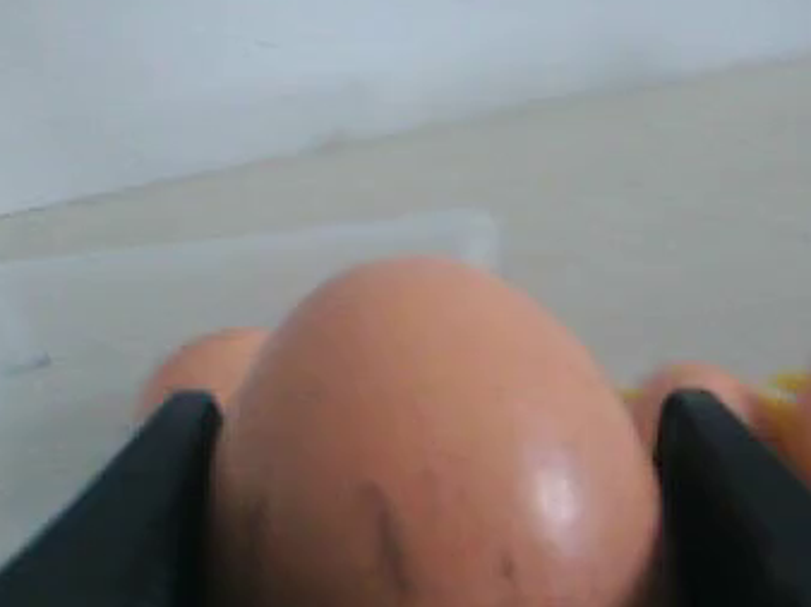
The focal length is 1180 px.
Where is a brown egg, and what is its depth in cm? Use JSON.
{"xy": [437, 548], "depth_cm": 8.3}
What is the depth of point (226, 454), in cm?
10.0
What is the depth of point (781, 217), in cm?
46.5
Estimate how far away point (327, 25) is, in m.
0.541
